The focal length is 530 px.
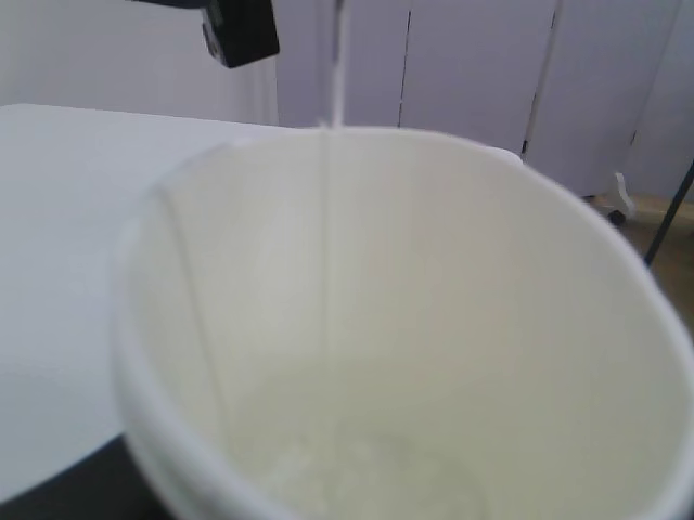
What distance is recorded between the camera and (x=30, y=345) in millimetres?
302

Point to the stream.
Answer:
(325,217)

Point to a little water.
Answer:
[358, 477]

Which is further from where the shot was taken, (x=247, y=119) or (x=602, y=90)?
(x=602, y=90)

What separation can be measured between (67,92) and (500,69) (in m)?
1.346

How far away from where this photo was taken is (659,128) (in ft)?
6.156

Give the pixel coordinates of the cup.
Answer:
[412,325]

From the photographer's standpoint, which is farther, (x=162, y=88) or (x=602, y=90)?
(x=602, y=90)

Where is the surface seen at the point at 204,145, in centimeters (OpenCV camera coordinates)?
(-14.4, -9.8, 53.9)

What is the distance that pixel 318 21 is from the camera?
1.569m

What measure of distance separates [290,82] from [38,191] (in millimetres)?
1301

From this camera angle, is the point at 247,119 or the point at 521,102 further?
the point at 521,102

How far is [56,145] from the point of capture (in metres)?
0.528

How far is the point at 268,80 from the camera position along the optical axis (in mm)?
1499

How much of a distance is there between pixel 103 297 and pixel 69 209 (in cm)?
12.6

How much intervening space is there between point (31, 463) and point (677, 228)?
2187mm

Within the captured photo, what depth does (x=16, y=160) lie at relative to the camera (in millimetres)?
495

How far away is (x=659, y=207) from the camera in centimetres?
209.2

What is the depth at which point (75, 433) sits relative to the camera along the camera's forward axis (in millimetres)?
256

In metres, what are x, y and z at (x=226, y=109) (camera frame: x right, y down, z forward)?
(-0.283, -0.311, 1.253)
